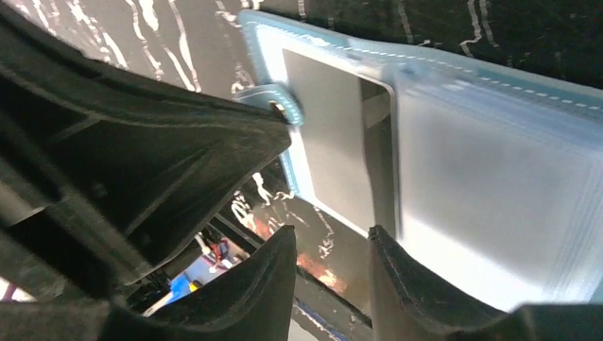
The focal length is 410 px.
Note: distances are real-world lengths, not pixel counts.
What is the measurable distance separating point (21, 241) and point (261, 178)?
0.521ft

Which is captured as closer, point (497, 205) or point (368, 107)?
point (497, 205)

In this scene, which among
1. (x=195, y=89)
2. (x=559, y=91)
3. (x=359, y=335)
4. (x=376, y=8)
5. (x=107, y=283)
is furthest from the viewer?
(x=359, y=335)

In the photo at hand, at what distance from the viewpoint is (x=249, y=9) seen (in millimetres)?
164

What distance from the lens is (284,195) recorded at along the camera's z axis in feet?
0.83

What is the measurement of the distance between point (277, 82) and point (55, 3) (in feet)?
0.83

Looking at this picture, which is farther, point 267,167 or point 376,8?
point 267,167

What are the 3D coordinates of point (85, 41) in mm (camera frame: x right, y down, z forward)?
(-169, -102, 337)

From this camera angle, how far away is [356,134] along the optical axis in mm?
156

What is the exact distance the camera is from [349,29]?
135mm

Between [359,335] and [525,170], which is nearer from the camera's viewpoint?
[525,170]

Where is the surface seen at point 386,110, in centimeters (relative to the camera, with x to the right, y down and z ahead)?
(2.8, -2.0, 13.6)

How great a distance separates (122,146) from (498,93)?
0.12 metres

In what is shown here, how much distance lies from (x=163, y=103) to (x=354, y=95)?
0.214ft

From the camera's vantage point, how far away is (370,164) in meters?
0.16

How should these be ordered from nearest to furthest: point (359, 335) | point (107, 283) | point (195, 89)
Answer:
point (107, 283) → point (195, 89) → point (359, 335)

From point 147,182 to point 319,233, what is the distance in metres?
0.13

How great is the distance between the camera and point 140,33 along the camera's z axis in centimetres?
25.3

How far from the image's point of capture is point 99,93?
0.404 ft

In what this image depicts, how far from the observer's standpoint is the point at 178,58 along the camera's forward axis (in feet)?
0.78

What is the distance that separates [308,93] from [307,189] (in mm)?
67

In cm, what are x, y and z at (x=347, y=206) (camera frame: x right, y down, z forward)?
(2.2, 1.7, 19.3)

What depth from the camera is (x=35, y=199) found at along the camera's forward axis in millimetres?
112
